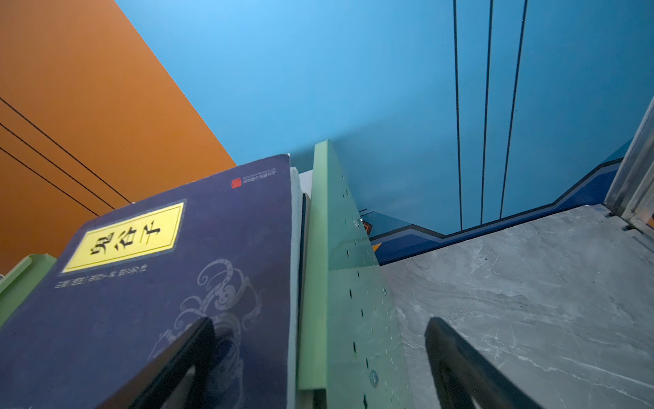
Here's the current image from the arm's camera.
Checking: how far is the cover at x=159, y=283 from my camera right now?
A: 0.073m
B: 0.130m
Answer: B: 0.130m
How far does the spot at x=440, y=216 lie from the point of view of this shot?
A: 0.815m
B: 0.443m
Answer: B: 0.443m
I'd like the distance from the camera to the spot at x=460, y=135.
A: 0.595m
B: 0.340m
C: 0.194m
D: 1.043m
Answer: B: 0.340m
which of the spot at x=118, y=128 and the spot at x=320, y=51 does the camera see from farther away
A: the spot at x=118, y=128
B: the spot at x=320, y=51
Answer: A: the spot at x=118, y=128
How far away from the viewer does the spot at x=468, y=113 sit?
A: 0.221m
B: 0.320m
C: 0.462m
Answer: B: 0.320m
Tell me if the spot at x=173, y=17 is farther away than the spot at x=442, y=217.
A: No
B: Yes
Answer: A: No
Find the real distance, not the image one, between the cover at x=159, y=283 and the spot at x=118, y=128.
A: 0.289m
B: 0.173m
C: 0.484m
Answer: A: 0.289m
Based on this photo, what's the distance between the spot at x=440, y=216 and the spot at x=468, y=113?
A: 0.088m
B: 0.019m
C: 0.041m
D: 0.192m
Answer: D: 0.192m
